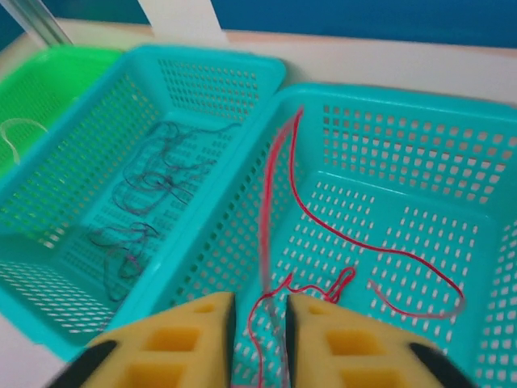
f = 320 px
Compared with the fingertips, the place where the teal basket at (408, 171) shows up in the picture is higher.
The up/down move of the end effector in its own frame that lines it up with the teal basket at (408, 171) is 0.05 m down.
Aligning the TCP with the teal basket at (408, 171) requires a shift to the right.
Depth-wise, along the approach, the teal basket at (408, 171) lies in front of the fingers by 0.23 m.
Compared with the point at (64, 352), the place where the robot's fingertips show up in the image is higher.
